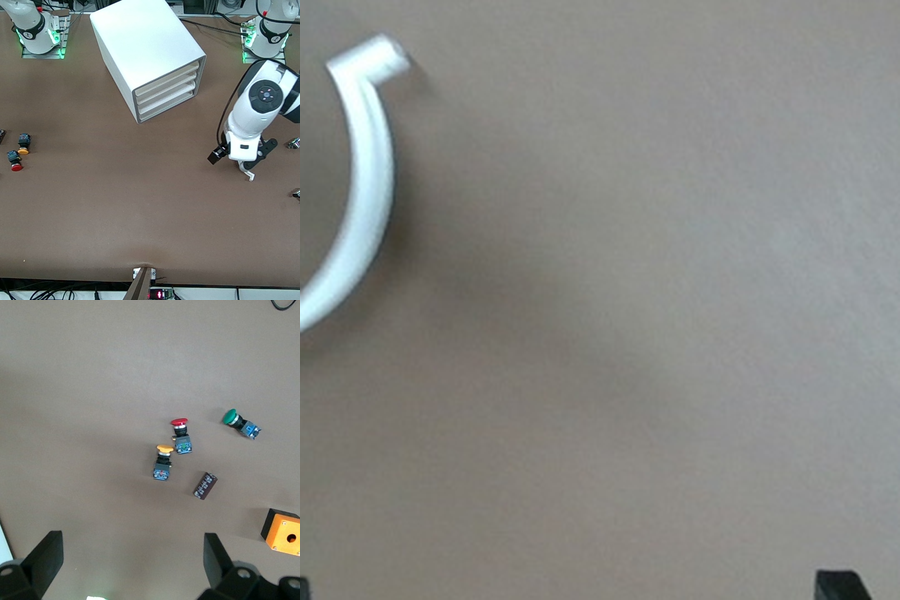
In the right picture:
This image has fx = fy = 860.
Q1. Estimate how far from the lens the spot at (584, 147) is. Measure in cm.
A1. 35.5 cm

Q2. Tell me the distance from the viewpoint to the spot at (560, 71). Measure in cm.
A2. 35.1 cm

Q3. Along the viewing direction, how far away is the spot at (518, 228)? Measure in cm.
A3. 36.1 cm

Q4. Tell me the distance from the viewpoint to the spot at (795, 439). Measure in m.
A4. 0.372 m

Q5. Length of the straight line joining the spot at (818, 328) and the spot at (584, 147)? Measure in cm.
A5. 12.6 cm

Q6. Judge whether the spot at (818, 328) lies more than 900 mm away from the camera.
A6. No

